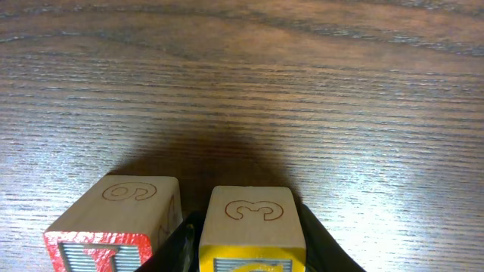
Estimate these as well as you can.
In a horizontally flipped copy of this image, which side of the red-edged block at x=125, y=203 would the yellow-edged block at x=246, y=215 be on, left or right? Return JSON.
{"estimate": "left"}
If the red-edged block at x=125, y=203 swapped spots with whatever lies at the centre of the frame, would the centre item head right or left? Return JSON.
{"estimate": "left"}
